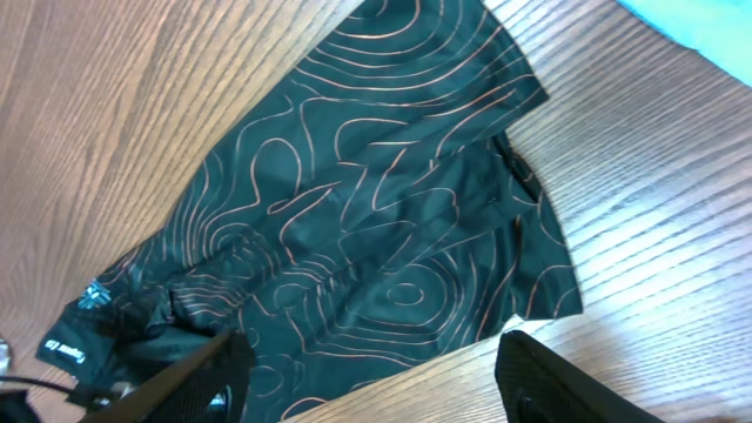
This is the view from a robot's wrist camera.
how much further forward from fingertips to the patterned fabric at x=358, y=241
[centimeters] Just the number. 18.4
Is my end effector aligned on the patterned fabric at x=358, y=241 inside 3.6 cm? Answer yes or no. No.
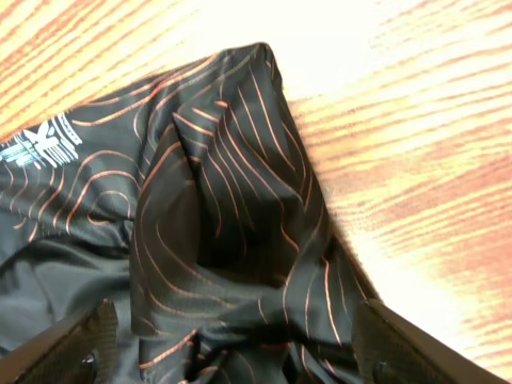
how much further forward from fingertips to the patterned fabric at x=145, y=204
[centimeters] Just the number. 10.8
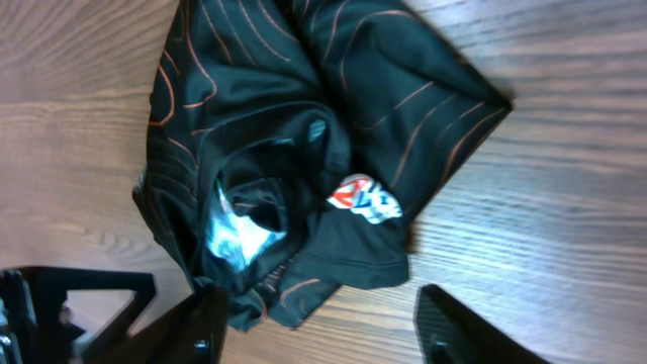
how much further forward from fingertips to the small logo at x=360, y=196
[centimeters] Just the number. 7.4
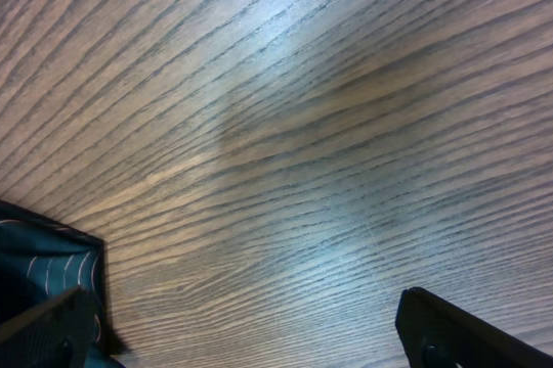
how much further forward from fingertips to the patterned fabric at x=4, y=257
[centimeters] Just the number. 10.1
